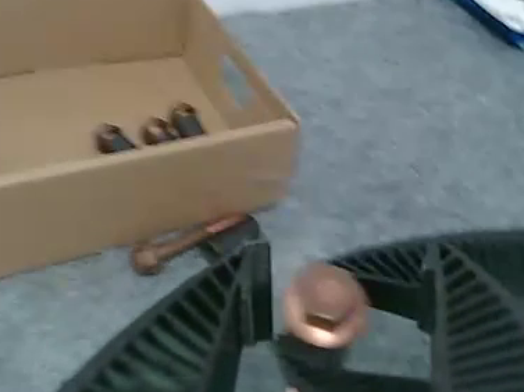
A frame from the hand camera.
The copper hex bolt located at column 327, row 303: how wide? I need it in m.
0.021 m.
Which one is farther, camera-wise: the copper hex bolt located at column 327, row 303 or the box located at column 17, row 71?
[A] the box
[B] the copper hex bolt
[A]
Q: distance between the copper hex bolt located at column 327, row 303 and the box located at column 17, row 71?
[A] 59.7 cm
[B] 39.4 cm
[B]
